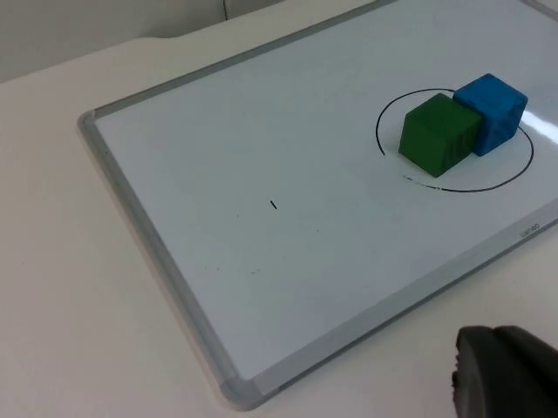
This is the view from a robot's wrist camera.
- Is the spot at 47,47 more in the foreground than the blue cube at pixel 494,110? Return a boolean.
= False
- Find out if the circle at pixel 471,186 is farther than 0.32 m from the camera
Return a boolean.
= True
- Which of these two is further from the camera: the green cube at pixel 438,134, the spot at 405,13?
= spot at 405,13
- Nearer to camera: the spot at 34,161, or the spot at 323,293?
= spot at 323,293
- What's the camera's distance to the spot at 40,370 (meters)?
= 0.413
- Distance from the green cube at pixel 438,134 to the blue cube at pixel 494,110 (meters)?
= 0.062
